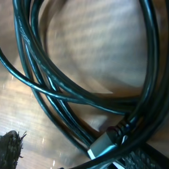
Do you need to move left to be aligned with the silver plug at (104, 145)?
no
